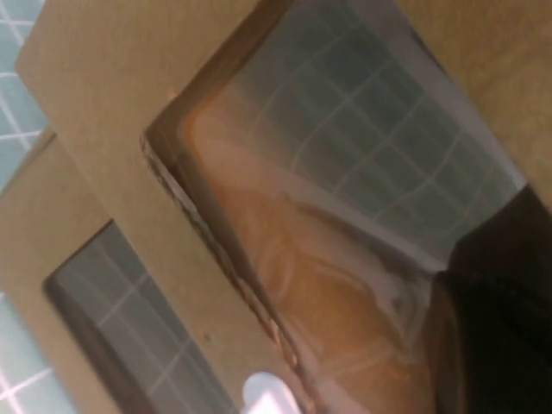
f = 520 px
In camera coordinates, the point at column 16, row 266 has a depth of 27.3 cm.
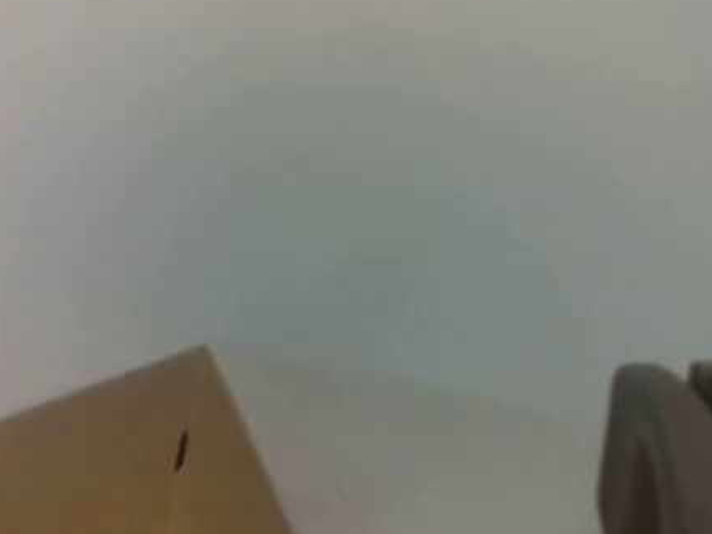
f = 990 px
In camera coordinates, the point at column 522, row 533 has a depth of 85.7 cm.
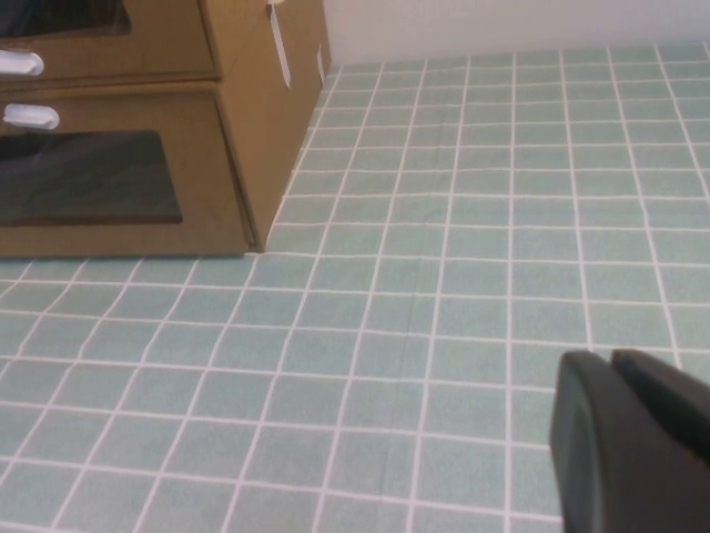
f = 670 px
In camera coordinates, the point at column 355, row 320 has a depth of 46.7 cm.
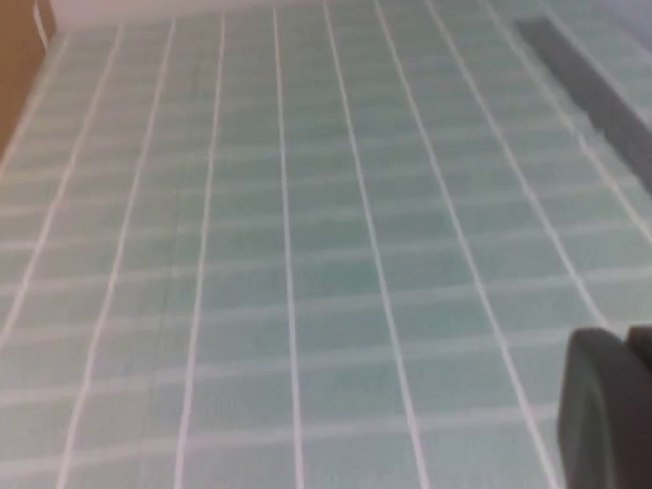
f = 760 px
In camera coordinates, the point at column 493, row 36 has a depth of 67.1 cm.
